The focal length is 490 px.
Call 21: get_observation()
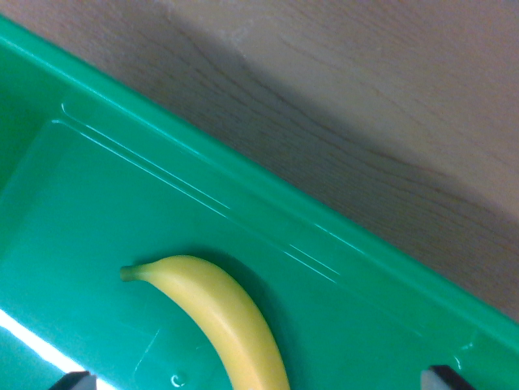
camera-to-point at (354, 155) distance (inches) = 14.3
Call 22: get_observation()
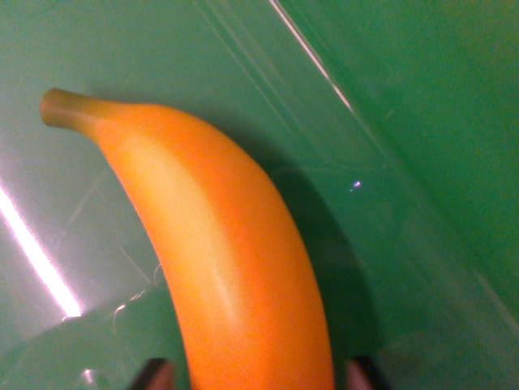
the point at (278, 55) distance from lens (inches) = 5.8
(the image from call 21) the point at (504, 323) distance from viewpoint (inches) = 9.0
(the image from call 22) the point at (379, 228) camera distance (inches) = 5.8
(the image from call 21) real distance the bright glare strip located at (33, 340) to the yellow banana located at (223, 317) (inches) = 5.5
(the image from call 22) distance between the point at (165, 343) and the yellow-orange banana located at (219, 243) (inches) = 2.2
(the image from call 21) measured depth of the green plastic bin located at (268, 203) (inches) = 9.1
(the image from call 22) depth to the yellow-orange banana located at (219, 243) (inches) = 4.5
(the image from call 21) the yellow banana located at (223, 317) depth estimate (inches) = 12.4
